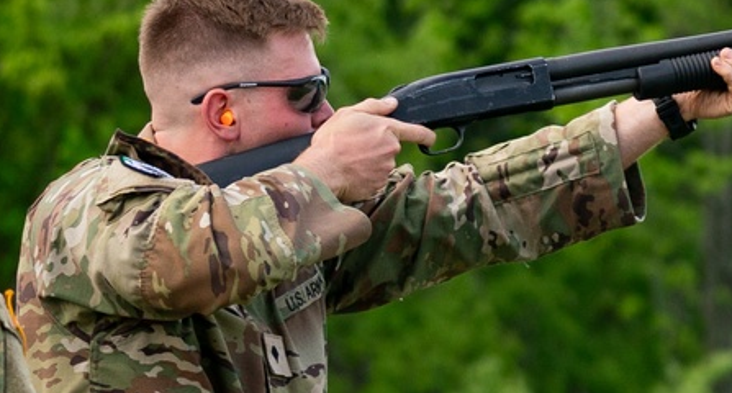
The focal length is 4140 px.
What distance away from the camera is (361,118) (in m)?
8.78

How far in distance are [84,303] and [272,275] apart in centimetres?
49

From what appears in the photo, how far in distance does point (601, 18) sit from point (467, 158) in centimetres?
4677

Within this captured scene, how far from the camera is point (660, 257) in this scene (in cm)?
6115

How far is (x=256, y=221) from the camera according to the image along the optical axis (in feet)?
25.9

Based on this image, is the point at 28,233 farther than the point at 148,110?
No

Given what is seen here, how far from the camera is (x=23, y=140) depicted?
40.9m

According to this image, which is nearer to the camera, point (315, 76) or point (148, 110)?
point (315, 76)

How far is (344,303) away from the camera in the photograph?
9867 millimetres

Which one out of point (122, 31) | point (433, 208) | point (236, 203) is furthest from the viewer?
point (122, 31)

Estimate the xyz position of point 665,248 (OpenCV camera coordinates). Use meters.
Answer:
(4.35, 0.75, 60.03)

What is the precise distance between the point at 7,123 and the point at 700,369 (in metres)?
11.3

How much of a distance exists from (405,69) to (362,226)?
3866 cm

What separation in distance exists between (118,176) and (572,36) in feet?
157

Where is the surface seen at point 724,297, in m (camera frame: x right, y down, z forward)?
(5.34, 1.50, 61.57)

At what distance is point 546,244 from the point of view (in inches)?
391

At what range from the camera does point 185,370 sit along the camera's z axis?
8.39 metres

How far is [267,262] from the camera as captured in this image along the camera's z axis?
785cm

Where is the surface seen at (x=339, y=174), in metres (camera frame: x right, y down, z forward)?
(-0.05, -0.05, 8.50)

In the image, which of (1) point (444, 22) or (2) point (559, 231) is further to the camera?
(1) point (444, 22)

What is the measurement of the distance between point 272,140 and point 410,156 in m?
30.6

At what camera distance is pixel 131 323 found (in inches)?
330

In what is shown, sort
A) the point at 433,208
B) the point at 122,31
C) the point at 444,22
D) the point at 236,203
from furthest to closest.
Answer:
1. the point at 444,22
2. the point at 122,31
3. the point at 433,208
4. the point at 236,203
